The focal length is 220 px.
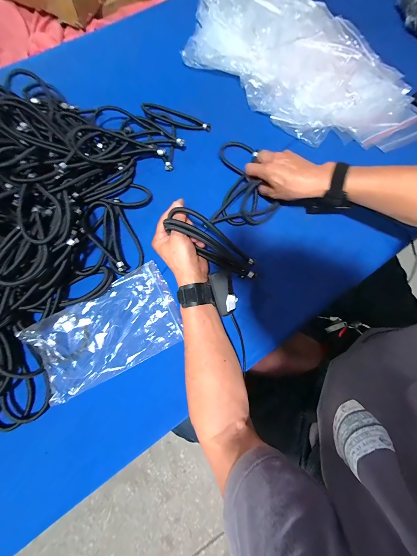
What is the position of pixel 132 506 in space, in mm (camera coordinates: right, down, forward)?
(-309, 925, 885)

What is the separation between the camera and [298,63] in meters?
0.519

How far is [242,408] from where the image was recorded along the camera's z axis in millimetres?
304

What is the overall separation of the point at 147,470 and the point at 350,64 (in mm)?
1528

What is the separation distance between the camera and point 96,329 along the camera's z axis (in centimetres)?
38.2

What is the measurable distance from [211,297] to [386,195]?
12.05 inches

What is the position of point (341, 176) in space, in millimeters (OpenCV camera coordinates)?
(222, -170, 364)

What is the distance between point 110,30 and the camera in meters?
0.630

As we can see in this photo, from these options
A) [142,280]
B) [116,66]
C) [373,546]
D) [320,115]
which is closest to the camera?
[373,546]

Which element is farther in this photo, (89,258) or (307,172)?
(89,258)

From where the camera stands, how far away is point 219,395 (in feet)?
0.967

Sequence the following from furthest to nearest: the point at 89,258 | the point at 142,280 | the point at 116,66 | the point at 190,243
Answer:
the point at 116,66, the point at 89,258, the point at 142,280, the point at 190,243

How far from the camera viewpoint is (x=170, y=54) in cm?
65.4

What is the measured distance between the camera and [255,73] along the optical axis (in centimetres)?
54.5

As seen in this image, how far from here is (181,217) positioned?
0.359m

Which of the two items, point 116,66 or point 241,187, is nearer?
point 241,187

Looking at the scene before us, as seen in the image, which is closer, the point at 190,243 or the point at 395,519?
the point at 395,519

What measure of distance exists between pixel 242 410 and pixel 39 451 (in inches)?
32.72

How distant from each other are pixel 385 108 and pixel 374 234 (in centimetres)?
30.8

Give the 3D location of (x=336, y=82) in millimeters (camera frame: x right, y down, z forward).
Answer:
(294, -449, 502)

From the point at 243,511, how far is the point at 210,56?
2.849ft

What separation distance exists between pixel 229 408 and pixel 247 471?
7.3 cm

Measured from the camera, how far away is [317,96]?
0.508 metres
